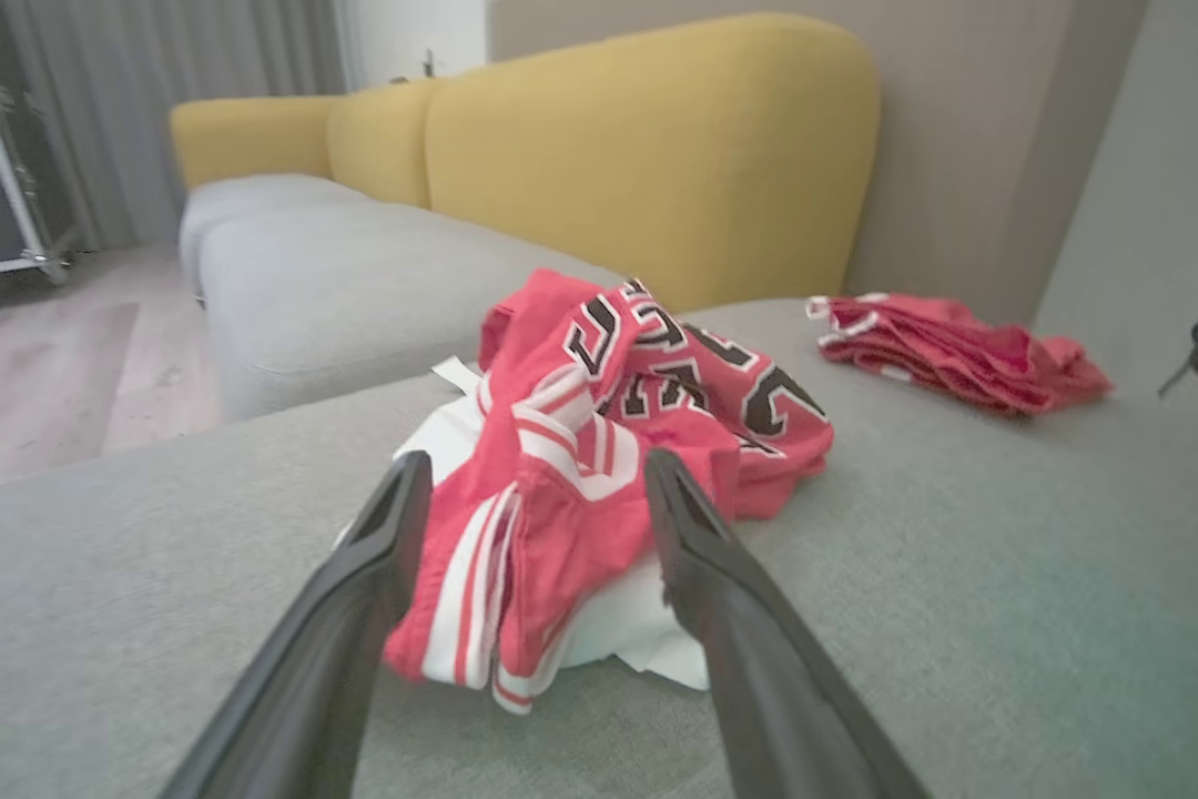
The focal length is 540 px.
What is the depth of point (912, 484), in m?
0.281
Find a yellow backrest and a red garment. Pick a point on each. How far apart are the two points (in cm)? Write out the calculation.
Yellow backrest: at (660, 151), depth ≈ 76.5 cm
Red garment: at (906, 336), depth ≈ 36.9 cm
Gap across the image ≈ 33.6 cm
Depth gap = 76.5 − 36.9 = 39.6 cm
Distance = √(gap across the image² + depth gap²) = √(33.6² + 39.6²) = 51.9 cm
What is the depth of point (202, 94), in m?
2.815
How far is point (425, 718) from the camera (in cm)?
17.2
